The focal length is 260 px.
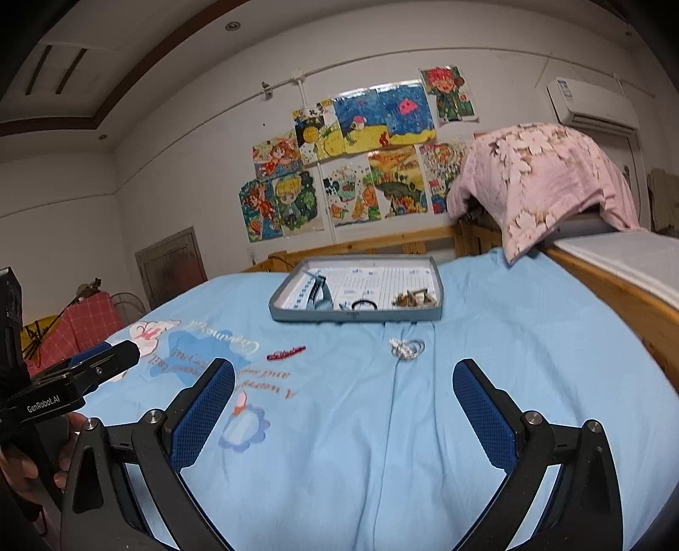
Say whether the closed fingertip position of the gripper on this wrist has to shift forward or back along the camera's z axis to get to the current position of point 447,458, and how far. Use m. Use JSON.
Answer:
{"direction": "forward", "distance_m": 0.040}

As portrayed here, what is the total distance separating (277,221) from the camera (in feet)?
4.774

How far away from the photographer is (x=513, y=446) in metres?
0.052

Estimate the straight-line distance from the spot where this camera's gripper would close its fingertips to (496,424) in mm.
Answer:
82

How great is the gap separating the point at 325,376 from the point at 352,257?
0.405 meters

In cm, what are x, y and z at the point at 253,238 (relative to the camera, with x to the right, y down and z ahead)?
(-54.5, -29.1, 152.6)

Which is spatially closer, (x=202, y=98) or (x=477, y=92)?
(x=477, y=92)

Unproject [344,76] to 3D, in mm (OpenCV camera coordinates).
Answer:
(16, -1160, 1101)

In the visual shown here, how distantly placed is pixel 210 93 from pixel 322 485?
2075mm

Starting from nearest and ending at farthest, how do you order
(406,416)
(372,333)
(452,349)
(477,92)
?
(406,416) < (452,349) < (372,333) < (477,92)

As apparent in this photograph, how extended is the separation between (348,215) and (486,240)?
71.5 cm

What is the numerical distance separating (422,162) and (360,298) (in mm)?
972

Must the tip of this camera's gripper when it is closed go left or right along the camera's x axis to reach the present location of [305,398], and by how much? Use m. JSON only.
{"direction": "left", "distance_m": 0.044}

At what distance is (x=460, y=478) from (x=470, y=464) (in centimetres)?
1.5

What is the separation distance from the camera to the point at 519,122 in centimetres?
95.5

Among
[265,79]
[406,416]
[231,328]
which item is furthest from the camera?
[265,79]

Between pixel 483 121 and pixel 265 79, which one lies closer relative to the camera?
pixel 483 121

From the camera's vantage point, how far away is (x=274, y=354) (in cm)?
43.0

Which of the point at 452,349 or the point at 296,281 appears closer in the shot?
the point at 452,349

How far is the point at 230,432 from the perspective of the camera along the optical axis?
22.1 centimetres

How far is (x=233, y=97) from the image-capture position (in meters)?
1.261

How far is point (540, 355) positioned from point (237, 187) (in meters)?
1.652

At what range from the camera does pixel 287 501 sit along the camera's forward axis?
0.153 m

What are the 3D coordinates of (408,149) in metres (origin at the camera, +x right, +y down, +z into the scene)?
(0.338, -0.694, 1.171)

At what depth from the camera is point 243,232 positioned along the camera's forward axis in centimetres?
152.9

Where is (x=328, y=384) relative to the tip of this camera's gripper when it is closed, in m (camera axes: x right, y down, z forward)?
(-0.019, 0.091, 0.193)

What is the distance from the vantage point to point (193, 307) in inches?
22.79
